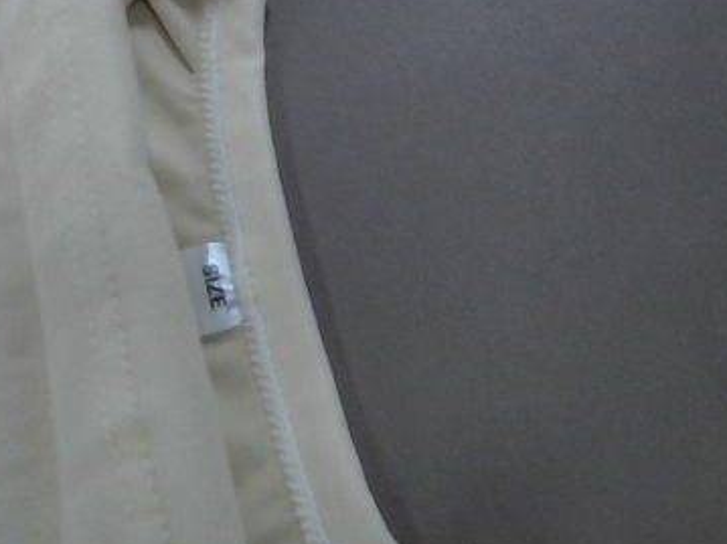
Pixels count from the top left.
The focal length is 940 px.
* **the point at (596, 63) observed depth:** 22 centimetres.
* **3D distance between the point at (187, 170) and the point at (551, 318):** 9 centimetres.
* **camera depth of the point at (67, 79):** 22 centimetres.
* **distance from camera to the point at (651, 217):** 21 centimetres.
